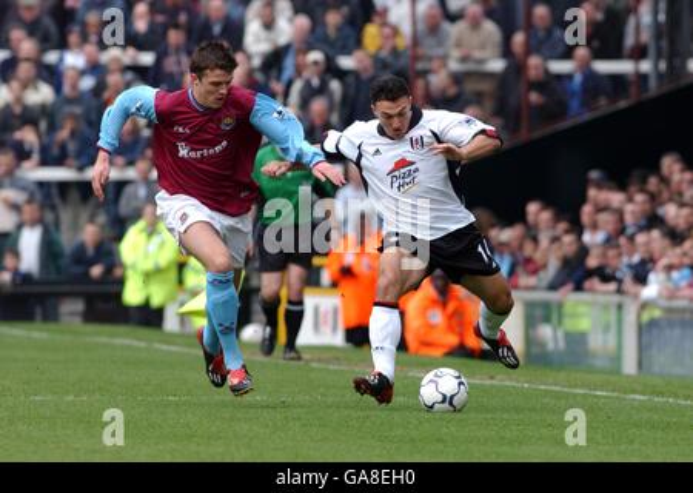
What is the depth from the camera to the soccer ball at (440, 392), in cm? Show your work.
Opposite edges: (418, 389), (468, 389)
True size parallel to the image plane ≈ 30.1 cm
Size in the image = 468 − 418 = 50 px
Focal length ≈ 1960 px
Distance from the camera = focal length × true size ÷ size in the image = 1960 × 30.1 ÷ 50 = 1179.9 cm
